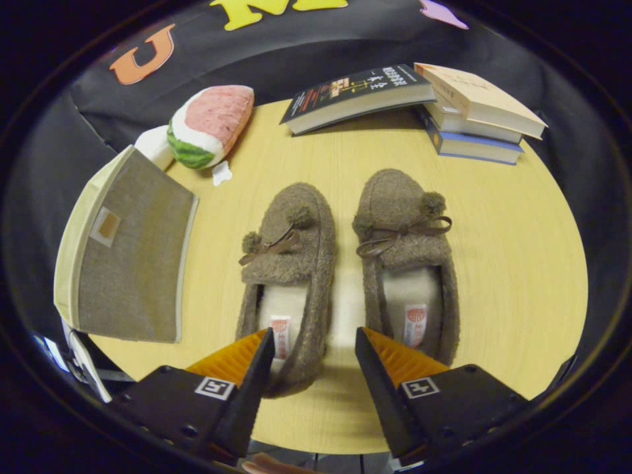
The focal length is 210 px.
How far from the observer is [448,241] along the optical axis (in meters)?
0.198

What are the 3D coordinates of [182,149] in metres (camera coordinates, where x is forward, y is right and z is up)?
(0.272, -0.225, 0.169)

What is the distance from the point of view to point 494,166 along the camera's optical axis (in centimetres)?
23.1

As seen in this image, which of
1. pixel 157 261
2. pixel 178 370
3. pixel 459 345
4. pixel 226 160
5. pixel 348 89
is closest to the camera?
pixel 178 370

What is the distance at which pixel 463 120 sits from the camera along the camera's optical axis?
0.200m

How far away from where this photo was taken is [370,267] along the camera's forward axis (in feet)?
0.537

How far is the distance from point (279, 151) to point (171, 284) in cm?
30.1

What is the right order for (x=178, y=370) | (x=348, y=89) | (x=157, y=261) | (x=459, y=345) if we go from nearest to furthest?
(x=178, y=370) → (x=459, y=345) → (x=157, y=261) → (x=348, y=89)

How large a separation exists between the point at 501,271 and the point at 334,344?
7.96 inches

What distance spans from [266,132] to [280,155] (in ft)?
0.372

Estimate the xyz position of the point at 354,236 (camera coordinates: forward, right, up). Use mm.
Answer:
(232, 42, 0)

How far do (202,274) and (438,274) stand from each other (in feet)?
0.924

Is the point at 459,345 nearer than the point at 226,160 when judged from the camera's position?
Yes

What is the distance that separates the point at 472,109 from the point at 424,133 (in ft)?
0.403

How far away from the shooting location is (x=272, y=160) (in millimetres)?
331

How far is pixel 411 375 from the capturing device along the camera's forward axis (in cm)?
7.0

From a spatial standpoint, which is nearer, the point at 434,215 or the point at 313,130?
the point at 434,215

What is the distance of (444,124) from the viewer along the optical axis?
0.730ft

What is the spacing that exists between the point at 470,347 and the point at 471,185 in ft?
0.763

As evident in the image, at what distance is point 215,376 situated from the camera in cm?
6.8

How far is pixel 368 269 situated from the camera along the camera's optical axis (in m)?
0.164

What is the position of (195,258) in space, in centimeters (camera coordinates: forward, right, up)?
(27.6, -17.8, -3.5)
